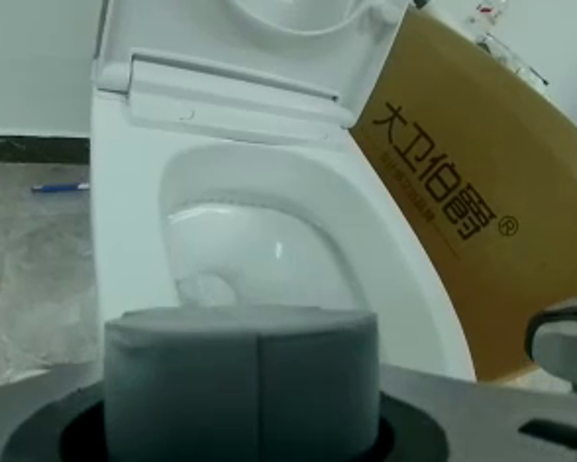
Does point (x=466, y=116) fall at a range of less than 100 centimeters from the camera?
yes
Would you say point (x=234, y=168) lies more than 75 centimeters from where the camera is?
no
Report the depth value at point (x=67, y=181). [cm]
approx. 63.2 centimeters
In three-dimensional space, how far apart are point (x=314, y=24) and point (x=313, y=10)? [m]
approx. 0.019 meters
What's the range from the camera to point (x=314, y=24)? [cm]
approx. 35.5 centimeters
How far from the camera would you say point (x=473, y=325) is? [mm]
approx. 538 millimeters
